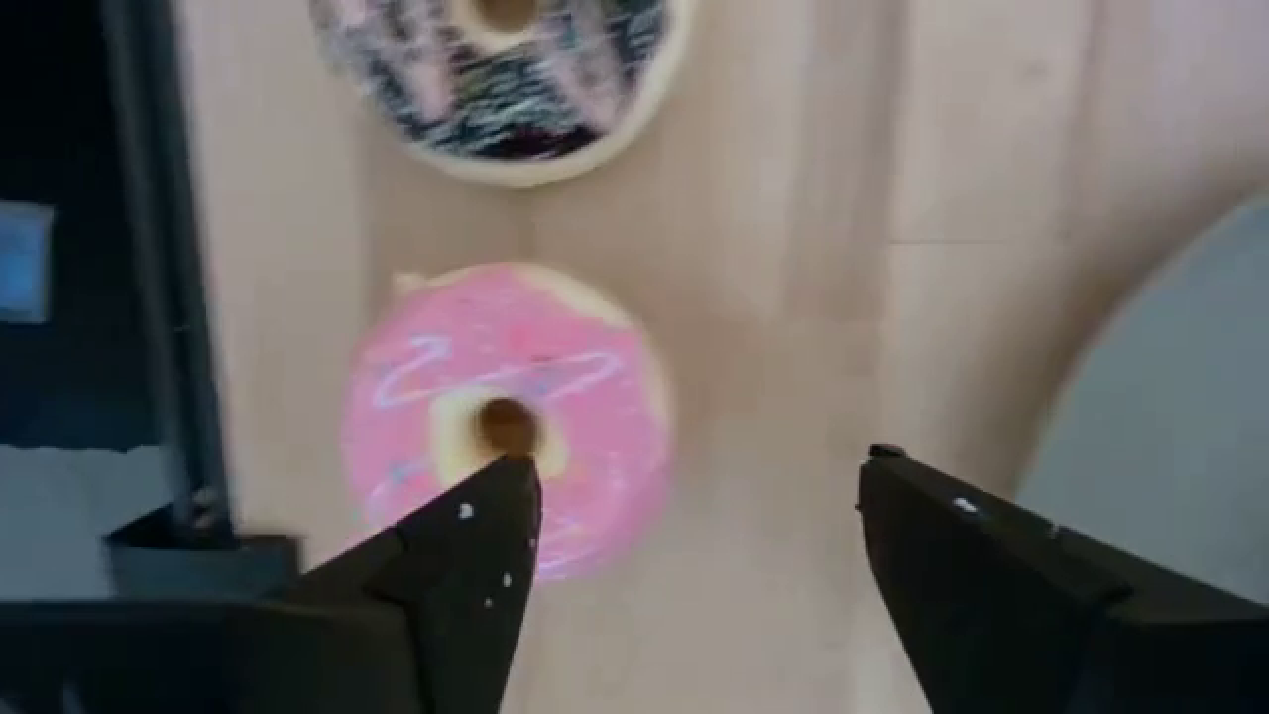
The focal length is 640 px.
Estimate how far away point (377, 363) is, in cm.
15.4
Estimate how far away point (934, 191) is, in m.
0.167
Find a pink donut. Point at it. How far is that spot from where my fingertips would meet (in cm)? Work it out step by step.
Where the fingertips would meet: pixel (701, 467), depth ≈ 10.9 cm
Pink donut: pixel (504, 330), depth ≈ 15.3 cm
Forward = object depth − fingertip depth = 15.3 − 10.9 = 4.4 cm
Right of the fingertips ≈ -4.3 cm
Down from the fingertips ≈ -2.5 cm
Total distance = √(forward² + right² + down²) = √(4.4² + (-4.3)² + (-2.5)²) = 6.6 cm
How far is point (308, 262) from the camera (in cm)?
17.8
